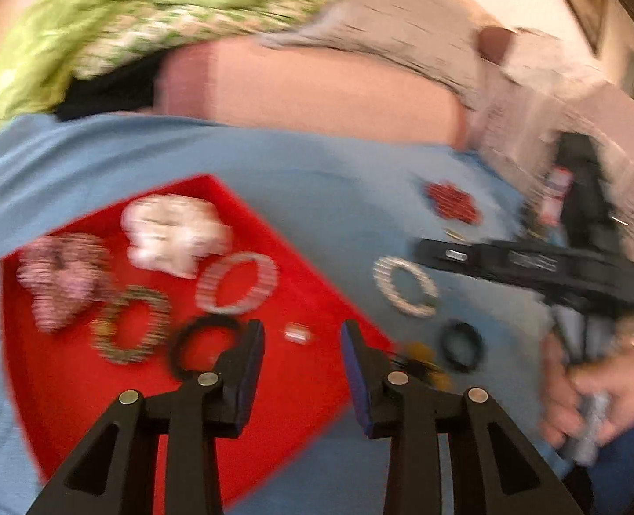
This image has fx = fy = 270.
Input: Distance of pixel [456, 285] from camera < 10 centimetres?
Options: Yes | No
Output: No
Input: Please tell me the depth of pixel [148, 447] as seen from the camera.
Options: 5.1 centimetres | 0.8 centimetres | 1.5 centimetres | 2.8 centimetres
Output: 5.1 centimetres
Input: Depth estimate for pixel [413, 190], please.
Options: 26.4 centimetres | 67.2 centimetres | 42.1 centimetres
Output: 42.1 centimetres
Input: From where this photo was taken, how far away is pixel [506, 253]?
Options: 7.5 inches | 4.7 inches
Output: 4.7 inches
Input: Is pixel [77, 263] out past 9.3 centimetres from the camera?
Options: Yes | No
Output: Yes
